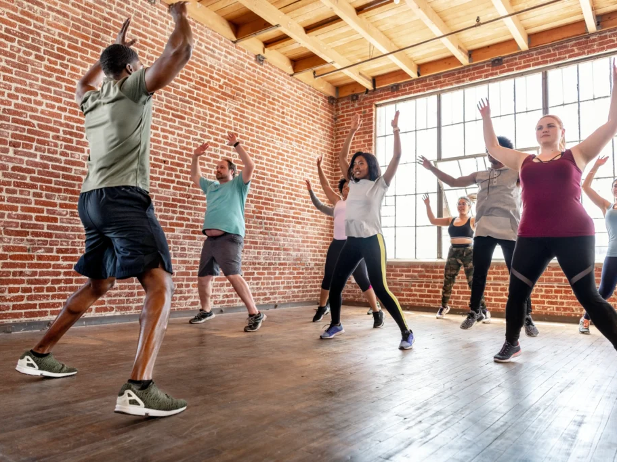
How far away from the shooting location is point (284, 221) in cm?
708

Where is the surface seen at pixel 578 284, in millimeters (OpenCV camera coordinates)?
(1467, 291, 2431)

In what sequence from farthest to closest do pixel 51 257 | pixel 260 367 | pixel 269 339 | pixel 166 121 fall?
pixel 166 121 > pixel 51 257 > pixel 269 339 > pixel 260 367

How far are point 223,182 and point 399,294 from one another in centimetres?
382

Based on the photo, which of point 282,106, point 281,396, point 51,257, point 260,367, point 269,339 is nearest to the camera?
point 281,396

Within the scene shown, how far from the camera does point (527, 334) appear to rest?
409 centimetres

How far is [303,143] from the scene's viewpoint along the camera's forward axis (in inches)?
301

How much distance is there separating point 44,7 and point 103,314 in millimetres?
3055

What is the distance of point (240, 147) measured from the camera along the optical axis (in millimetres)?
3855

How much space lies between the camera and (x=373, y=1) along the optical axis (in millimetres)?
5834

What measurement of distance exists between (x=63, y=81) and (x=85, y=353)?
9.67 ft

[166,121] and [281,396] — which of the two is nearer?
[281,396]

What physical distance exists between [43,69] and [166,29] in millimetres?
1692

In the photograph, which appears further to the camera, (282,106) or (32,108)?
(282,106)

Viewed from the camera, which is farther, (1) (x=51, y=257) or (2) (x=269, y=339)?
(1) (x=51, y=257)

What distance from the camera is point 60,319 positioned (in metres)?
2.19

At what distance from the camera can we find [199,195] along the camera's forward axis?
5.70 m

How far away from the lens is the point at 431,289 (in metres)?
6.97

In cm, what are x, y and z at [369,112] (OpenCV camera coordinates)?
(110, -213, 810)

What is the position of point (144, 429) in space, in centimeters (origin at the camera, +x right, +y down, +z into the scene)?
(-55, 67, 154)

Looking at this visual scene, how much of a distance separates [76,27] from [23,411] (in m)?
4.25

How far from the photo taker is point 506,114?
22.1 ft

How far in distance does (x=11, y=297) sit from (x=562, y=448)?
4285 mm
